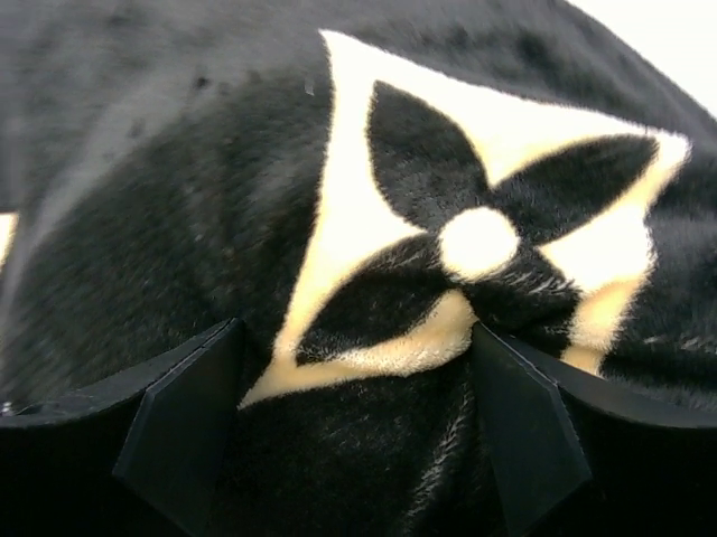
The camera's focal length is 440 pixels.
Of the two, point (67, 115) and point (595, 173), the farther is point (67, 115).
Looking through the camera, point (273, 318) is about six inches away.
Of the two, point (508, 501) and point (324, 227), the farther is point (324, 227).
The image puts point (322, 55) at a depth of six inches.
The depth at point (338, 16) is six inches.
